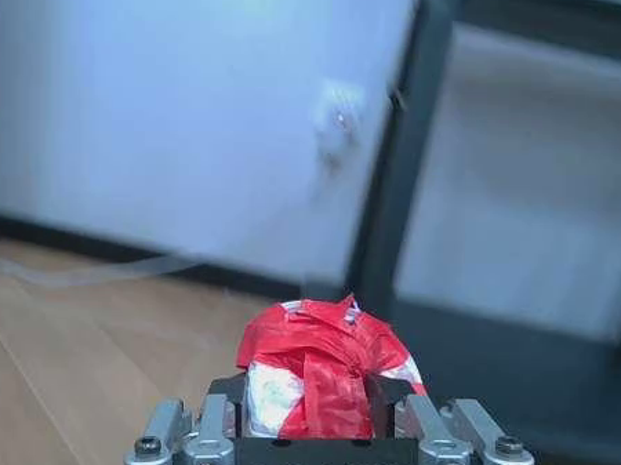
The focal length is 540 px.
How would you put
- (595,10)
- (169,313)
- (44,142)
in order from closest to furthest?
1. (595,10)
2. (169,313)
3. (44,142)

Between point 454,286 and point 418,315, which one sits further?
point 454,286

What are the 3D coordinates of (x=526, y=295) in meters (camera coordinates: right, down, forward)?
(0.424, 0.126, 1.077)

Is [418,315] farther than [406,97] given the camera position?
Yes

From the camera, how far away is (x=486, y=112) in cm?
100.4

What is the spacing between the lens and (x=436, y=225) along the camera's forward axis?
1048 millimetres

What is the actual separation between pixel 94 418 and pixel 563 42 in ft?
2.792

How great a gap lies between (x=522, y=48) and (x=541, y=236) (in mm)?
343

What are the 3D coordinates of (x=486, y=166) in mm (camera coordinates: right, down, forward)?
(324, -121, 1024)

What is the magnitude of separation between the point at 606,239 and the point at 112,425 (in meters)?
0.934

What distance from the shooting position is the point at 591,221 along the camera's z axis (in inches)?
41.08

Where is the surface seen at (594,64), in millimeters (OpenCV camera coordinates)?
(494, -293, 985)

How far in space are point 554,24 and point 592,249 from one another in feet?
1.536

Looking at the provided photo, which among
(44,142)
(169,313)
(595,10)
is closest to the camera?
(595,10)

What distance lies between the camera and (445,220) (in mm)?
1046

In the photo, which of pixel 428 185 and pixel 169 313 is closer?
pixel 169 313

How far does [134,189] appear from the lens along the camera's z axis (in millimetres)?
1039

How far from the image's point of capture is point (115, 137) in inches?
40.11

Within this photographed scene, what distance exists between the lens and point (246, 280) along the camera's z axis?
3.490ft

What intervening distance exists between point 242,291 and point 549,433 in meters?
0.609

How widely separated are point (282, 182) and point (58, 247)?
46.5 cm

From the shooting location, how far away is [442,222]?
104.7 centimetres

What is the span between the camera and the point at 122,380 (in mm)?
688
